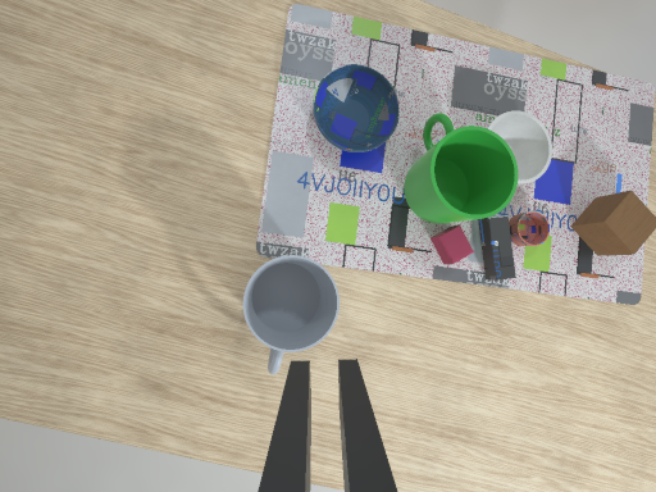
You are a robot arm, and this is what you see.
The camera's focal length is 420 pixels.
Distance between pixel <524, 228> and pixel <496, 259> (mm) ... 73
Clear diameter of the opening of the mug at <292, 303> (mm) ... 88
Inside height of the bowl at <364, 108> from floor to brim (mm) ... 35
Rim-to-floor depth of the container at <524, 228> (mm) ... 24
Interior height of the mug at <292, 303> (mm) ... 94
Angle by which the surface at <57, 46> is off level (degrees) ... 0
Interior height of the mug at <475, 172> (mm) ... 92
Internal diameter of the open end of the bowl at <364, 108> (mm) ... 101
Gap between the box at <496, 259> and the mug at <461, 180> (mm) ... 21
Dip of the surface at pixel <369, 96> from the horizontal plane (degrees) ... 36
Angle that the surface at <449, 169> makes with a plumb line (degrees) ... 89
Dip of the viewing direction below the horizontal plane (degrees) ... 80
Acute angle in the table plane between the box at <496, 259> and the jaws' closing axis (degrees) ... 85
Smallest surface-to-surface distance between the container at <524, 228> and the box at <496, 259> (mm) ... 11
